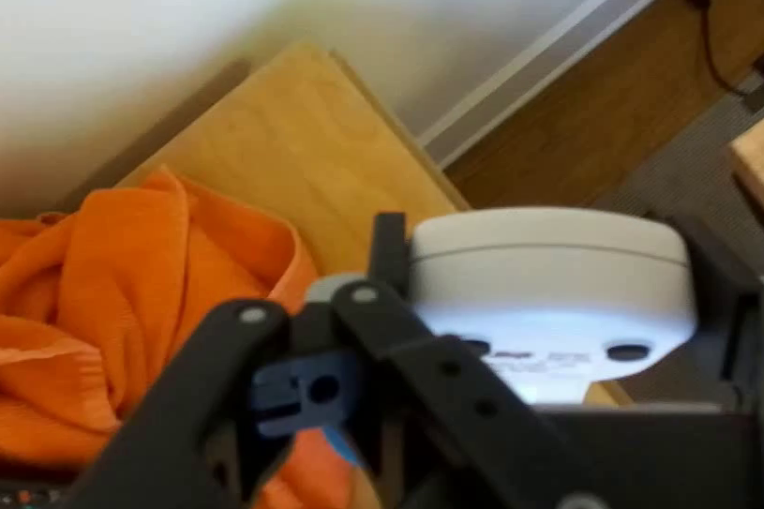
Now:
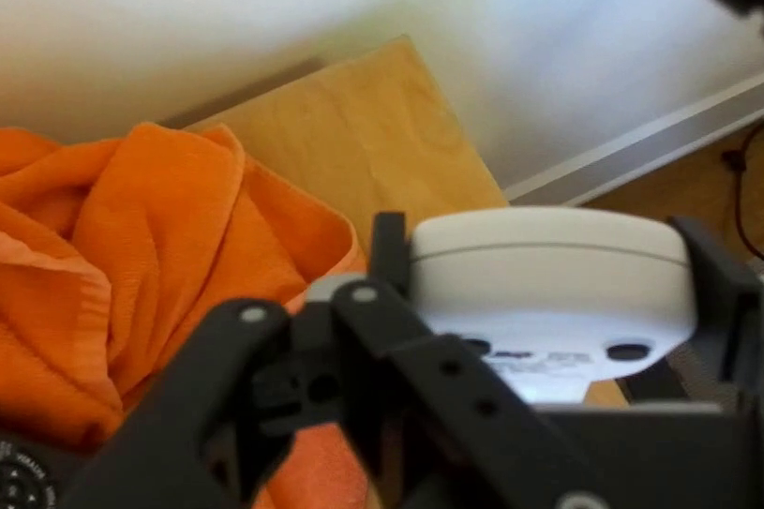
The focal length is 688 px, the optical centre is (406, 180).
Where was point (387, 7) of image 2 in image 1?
out of view
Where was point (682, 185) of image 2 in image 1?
[650, 35]
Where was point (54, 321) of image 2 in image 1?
[63, 391]
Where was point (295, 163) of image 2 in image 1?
[236, 179]
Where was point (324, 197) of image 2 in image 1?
[268, 204]
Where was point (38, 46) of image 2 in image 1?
out of view
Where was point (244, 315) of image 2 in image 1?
on the gripper
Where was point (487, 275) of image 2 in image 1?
moved
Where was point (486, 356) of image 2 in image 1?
moved
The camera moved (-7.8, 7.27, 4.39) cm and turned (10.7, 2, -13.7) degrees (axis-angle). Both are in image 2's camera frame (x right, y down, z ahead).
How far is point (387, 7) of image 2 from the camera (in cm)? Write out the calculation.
Match in image 1: out of view, so can't triangulate
Depth ≈ 55.8 cm
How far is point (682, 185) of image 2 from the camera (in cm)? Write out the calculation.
Match in image 1: (650, 35)
Lens distortion: small
Without the rotation = (650, 35) rotated by (-10.7, -2, 13.7) degrees = (632, 222)
Parallax in x = 632 − 682 = -50 px
Pixels from centre = 632 − 406 = 226 px
Depth = (focal length × move right − pixels from centre × move ahead) / parallax = (688 × (-7.8) − 226 × 4.39) / (-50) = (-5366.4 − 992.14) / (-50) = -6358.54 / (-50) = 127.2 cm
